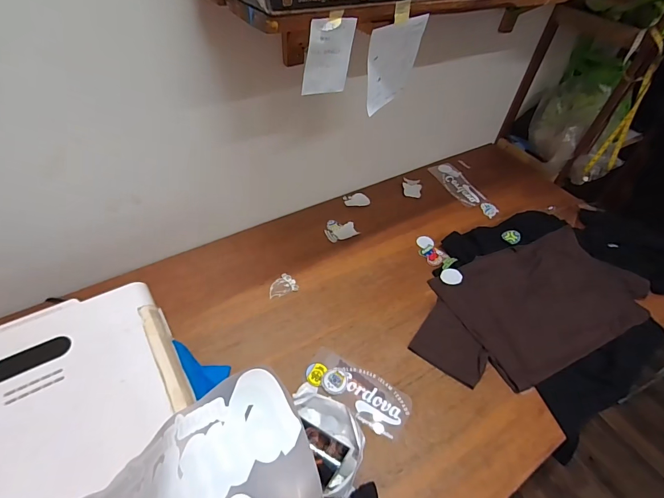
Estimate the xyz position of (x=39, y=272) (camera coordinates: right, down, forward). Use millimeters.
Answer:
(-728, 59, 895)

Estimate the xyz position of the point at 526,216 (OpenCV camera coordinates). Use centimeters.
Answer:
(64.0, -10.5, 118.2)

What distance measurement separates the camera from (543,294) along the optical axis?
3.300 feet

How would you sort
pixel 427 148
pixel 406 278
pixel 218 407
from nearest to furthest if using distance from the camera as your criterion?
pixel 218 407 < pixel 406 278 < pixel 427 148

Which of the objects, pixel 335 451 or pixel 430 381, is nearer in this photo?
pixel 335 451

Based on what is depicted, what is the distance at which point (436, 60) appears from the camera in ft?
4.352

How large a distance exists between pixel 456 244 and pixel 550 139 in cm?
69.5

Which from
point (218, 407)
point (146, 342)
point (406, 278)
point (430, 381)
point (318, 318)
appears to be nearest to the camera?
point (218, 407)

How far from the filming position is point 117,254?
98.4cm

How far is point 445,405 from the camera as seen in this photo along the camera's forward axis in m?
0.794

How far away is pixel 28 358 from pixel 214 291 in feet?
1.312

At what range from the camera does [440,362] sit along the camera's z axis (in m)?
0.891

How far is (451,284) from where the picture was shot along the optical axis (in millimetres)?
1016

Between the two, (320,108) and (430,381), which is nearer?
(430,381)

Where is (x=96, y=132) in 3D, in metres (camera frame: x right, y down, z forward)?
(-0.532, -0.263, 0.810)

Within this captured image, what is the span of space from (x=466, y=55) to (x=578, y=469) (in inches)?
67.06

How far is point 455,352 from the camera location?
90.0cm

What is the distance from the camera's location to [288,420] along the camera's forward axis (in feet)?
0.796

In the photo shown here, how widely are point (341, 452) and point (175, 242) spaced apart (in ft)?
2.393

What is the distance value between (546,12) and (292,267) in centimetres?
121.9

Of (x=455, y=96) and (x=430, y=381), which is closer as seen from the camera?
(x=430, y=381)

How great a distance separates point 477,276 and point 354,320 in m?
0.381

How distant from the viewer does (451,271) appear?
1.048 meters
